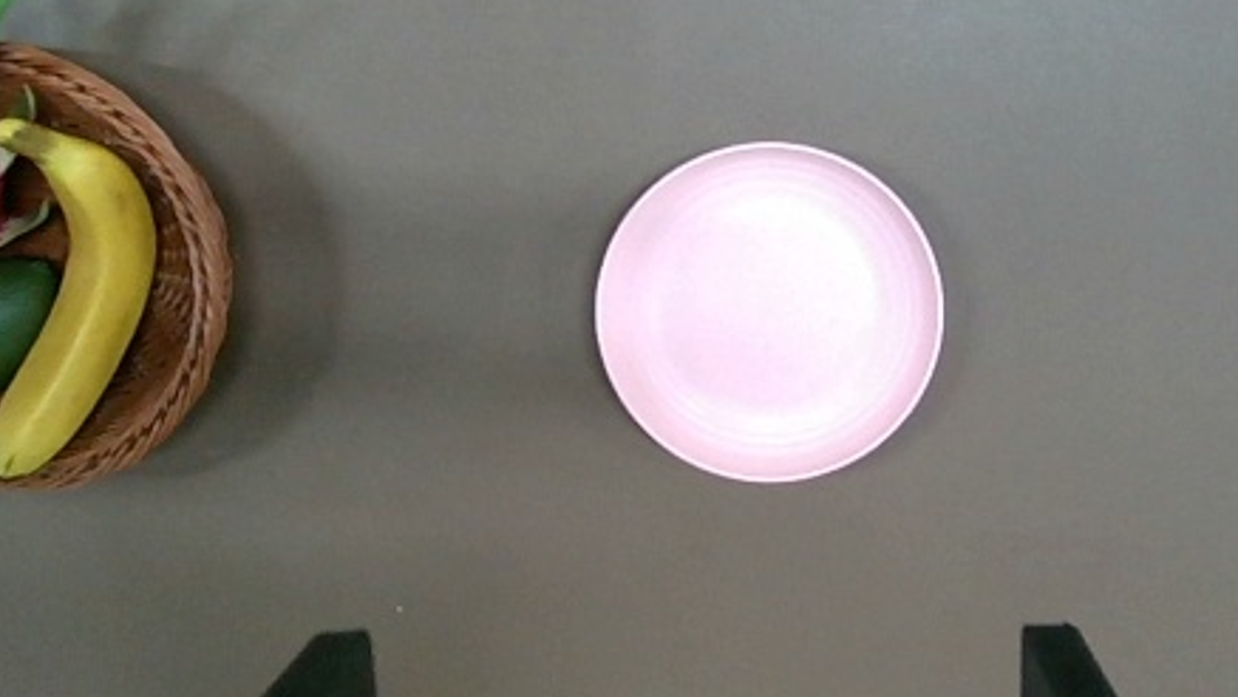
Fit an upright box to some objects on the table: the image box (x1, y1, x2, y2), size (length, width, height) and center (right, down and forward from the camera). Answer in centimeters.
pink plate: [595, 142, 943, 482], [19.4, 19.0, 1.8], [8.6, -2.1, 63.1] cm

